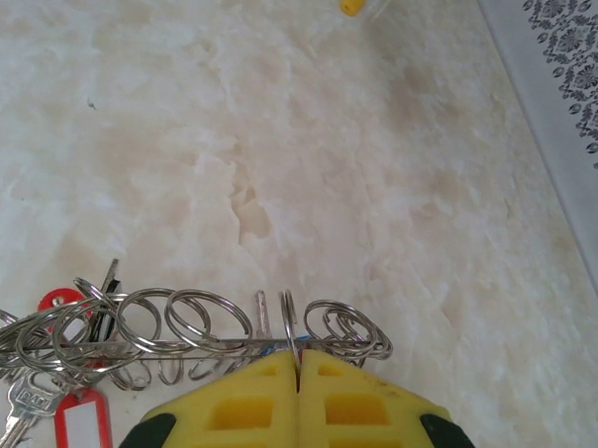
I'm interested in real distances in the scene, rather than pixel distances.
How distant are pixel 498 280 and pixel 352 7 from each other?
1.076 ft

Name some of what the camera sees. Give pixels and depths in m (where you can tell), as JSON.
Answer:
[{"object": "large grey metal keyring", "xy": [178, 344]}, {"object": "plain silver key", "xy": [18, 406], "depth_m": 0.183}, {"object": "patterned wall", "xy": [564, 72], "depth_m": 0.528}, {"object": "red plastic tag", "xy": [79, 425], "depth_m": 0.192}]

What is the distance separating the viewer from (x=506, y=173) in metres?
0.460

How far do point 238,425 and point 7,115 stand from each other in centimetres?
24.5

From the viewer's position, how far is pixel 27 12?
10.01 inches

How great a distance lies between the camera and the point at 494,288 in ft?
1.235

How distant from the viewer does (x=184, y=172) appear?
267 mm

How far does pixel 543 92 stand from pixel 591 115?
0.075 metres

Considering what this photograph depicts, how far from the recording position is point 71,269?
215mm

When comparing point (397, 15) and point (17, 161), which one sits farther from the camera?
point (397, 15)

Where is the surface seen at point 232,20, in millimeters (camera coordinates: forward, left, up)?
(339, 59, 179)

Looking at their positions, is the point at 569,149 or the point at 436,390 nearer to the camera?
the point at 436,390

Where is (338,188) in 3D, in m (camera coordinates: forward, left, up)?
(0.327, -0.033, 0.030)

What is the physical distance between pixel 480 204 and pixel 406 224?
0.387 ft

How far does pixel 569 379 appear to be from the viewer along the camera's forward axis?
383mm

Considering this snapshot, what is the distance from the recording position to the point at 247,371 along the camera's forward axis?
79 mm

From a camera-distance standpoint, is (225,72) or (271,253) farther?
(225,72)

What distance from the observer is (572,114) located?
519mm
